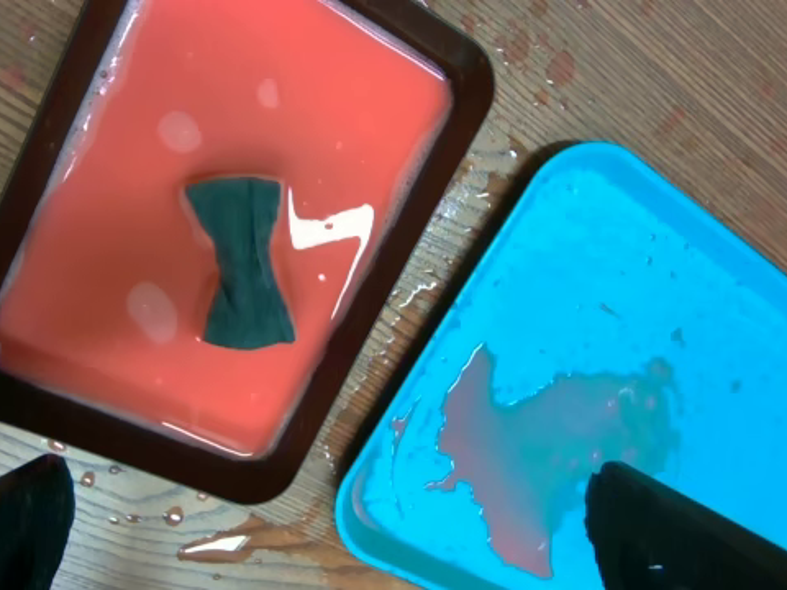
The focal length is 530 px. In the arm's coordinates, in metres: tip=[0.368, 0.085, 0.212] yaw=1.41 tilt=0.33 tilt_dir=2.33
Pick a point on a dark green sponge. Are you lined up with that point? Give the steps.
Dark green sponge: at (243, 261)
Where the gripper would land: (254, 291)
Gap right in the picture ~ -0.006 m
Gap up in the picture ~ 0.016 m
Picture right, in the arm's axes = (cos(yaw), sin(yaw)) = (cos(1.41), sin(1.41)) = (0.160, 0.987)
Picture up, in the arm's axes = (-sin(yaw), cos(yaw)) = (-0.987, 0.160)
Move = gap right * picture right + gap up * picture up = -0.006 * (0.160, 0.987) + 0.016 * (-0.987, 0.160) = (-0.017, -0.003) m
Goal = tip + move = (0.368, 0.085) + (-0.017, -0.003) = (0.351, 0.082) m
Distance to move = sqrt((-0.017)**2 + (-0.003)**2) = 0.017 m
Lined up (within 0.02 m)? 0.017 < 0.02, so yes
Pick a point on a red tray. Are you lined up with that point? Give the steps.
Red tray: at (0, 246)
Where the gripper would land: (254, 291)
Gap right in the picture ~ -0.120 m
Gap up in the picture ~ 0.024 m
Picture right, in the arm's axes = (cos(yaw), sin(yaw)) = (cos(1.41), sin(1.41)) = (0.160, 0.987)
Picture up, in the arm's axes = (-sin(yaw), cos(yaw)) = (-0.987, 0.160)
Move = gap right * picture right + gap up * picture up = -0.120 * (0.160, 0.987) + 0.024 * (-0.987, 0.160) = (-0.043, -0.115) m
Goal = tip + move = (0.368, 0.085) + (-0.043, -0.115) = (0.325, -0.030) m
Distance to move = sqrt((-0.043)**2 + (-0.115)**2) = 0.123 m
Lined up (within 0.02 m)? 0.123 >= 0.02, so no
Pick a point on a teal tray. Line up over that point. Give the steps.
Teal tray: at (723, 246)
Where the gripper would land: (254, 291)
Gap right in the picture ~ 0.307 m
Gap up in the picture ~ 0.019 m
Picture right, in the arm's axes = (cos(yaw), sin(yaw)) = (cos(1.41), sin(1.41)) = (0.160, 0.987)
Picture up, in the arm's axes = (-sin(yaw), cos(yaw)) = (-0.987, 0.160)
Move = gap right * picture right + gap up * picture up = 0.307 * (0.160, 0.987) + 0.019 * (-0.987, 0.160) = (0.030, 0.306) m
Goal = tip + move = (0.368, 0.085) + (0.030, 0.306) = (0.398, 0.391) m
Distance to move = sqrt(0.030**2 + 0.306**2) = 0.307 m
Already lined up (within 0.02 m)? 0.307 >= 0.02, so no
